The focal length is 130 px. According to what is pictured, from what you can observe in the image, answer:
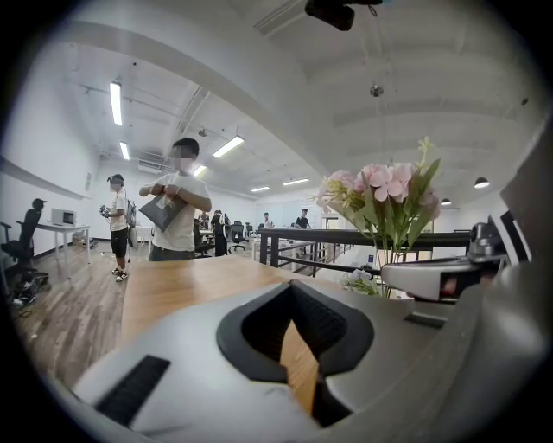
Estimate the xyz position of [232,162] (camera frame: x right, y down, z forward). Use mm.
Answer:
(-1830, -2128, 4480)

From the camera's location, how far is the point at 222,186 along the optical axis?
5412 millimetres

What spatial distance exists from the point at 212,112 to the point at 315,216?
4.596 metres

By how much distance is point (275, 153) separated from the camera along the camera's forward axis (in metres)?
3.935

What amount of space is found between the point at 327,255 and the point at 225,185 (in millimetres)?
4971

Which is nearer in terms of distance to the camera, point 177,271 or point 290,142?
point 177,271

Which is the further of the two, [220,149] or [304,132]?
[220,149]

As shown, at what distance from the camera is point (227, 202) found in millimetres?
5544

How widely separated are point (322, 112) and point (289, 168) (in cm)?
294.8

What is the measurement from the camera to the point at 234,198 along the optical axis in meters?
5.548

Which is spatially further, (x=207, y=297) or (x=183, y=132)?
(x=183, y=132)

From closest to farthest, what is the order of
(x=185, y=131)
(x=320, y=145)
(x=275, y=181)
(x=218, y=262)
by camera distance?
(x=218, y=262), (x=320, y=145), (x=185, y=131), (x=275, y=181)

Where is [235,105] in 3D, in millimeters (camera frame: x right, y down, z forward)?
(-411, -1013, 901)

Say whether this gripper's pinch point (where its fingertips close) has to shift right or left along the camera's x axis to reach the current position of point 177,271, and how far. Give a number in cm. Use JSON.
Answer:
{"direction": "left", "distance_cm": 55.3}

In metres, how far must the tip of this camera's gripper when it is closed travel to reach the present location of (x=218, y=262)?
0.877

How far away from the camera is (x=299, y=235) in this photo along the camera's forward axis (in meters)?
0.916

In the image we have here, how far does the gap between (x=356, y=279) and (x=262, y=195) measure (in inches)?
206.68

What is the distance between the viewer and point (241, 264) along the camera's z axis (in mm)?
862

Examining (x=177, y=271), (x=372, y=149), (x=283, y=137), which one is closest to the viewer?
(x=177, y=271)

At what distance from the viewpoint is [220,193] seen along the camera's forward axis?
5.570m

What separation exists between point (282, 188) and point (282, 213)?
3.594ft

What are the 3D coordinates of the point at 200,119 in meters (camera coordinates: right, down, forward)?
(-1.900, -2.309, 2.292)

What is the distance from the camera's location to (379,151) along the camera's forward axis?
10.301 ft

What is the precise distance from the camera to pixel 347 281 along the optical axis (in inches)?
19.74

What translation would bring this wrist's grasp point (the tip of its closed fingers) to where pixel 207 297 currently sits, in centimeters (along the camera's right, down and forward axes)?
(-27.7, 23.2, 28.5)

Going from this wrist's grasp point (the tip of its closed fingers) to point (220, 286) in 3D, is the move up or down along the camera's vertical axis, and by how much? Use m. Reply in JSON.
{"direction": "down", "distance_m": 0.239}

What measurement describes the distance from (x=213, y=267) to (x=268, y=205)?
467.9 cm
